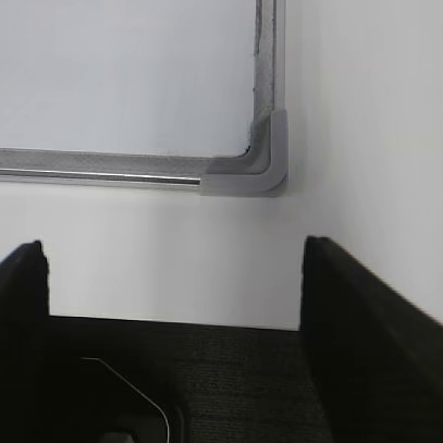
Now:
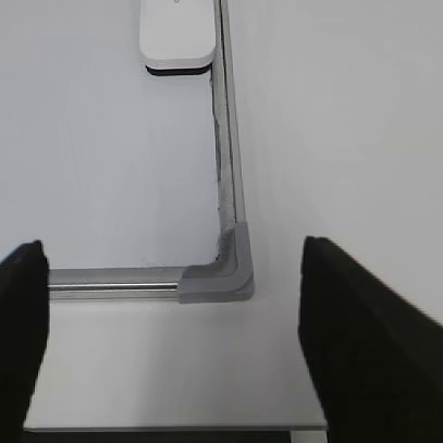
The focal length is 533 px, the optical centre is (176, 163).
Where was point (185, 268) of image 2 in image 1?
[210, 160]
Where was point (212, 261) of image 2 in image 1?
[242, 153]
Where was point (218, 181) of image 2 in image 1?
[255, 53]
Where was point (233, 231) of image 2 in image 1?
[269, 119]
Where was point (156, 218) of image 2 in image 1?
[179, 96]
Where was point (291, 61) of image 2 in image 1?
out of view
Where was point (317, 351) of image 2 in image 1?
on the gripper
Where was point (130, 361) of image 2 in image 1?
[145, 257]
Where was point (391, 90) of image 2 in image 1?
out of view
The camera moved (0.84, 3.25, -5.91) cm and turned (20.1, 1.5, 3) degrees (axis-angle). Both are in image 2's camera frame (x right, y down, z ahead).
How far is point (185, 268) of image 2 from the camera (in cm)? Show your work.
Same point in image 1: (210, 160)
Lens distortion: small
Corrected for the turn = (210, 160) rotated by (-20.1, -1.5, -3) degrees = (202, 353)
Shift in y = 353 - 268 = 85 px
Pixels from centre = 353 - 163 = 190 px
Depth = (focal length · move down - pixels from centre · move ahead) / shift = (533 · 3.25 - 190 · (-5.91)) / 85 = (1732.25 - (-1122.9)) / 85 = 2855.15 / 85 = 33.6 cm
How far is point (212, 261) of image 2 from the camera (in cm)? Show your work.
Same point in image 1: (242, 153)
Lens distortion: small
Corrected for the turn = (242, 153) rotated by (-20.1, -1.5, -3) degrees = (236, 343)
Shift in y = 343 - 261 = 82 px
Pixels from centre = 343 - 163 = 180 px
Depth = (focal length · move down - pixels from centre · move ahead) / shift = (533 · 3.25 - 180 · (-5.91)) / 82 = (1732.25 - (-1063.8)) / 82 = 2796.05 / 82 = 34.1 cm
